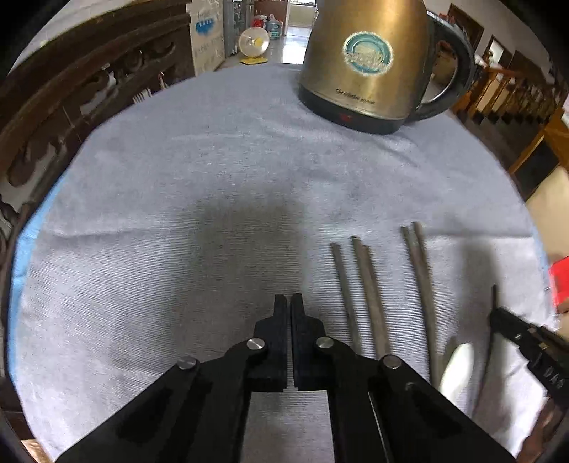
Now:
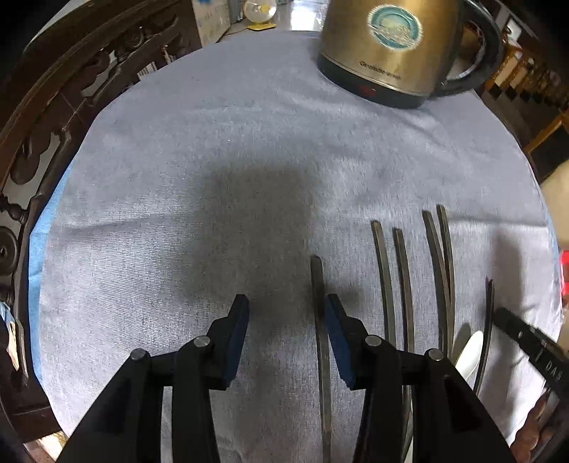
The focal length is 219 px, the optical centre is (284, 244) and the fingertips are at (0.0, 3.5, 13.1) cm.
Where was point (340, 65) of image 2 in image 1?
[317, 94]
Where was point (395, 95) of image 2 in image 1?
[371, 121]
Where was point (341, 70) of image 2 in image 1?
[319, 99]
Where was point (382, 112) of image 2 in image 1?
[357, 138]
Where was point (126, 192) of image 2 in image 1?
[113, 206]
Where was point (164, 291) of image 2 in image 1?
[139, 301]
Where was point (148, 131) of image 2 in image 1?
[139, 152]
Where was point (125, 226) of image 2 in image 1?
[108, 238]
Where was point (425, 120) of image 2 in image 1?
[400, 144]
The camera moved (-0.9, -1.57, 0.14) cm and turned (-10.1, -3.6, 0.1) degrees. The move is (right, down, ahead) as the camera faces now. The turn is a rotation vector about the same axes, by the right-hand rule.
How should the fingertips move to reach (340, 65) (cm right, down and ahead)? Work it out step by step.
In image 1: (317, 94)
Lens distortion: too large to triangulate
Depth by eye ≈ 18.5 cm
Right of the camera ≈ 6.6 cm
Down from the camera ≈ -20.9 cm
From the fingertips = (right, down, depth) − fingertips = (6.6, -20.9, 18.5) − (0.0, 3.5, 13.1) = (6.6, -24.4, 5.4) cm
Would closing now pinch that exact spot? no
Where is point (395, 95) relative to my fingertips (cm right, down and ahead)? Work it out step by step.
In image 1: (371, 121)
Lens distortion: too large to triangulate
Depth by eye ≈ 18.6 cm
Right of the camera ≈ 13.1 cm
Down from the camera ≈ -17.3 cm
From the fingertips = (right, down, depth) − fingertips = (13.1, -17.3, 18.6) − (0.0, 3.5, 13.1) = (13.1, -20.8, 5.5) cm
Would closing now pinch that exact spot? no
